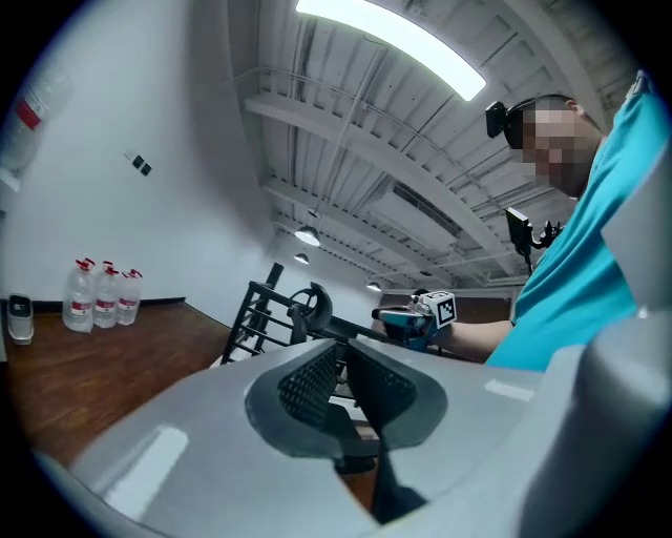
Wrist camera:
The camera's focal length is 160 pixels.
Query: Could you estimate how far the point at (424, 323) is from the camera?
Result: Close to 39.2cm.
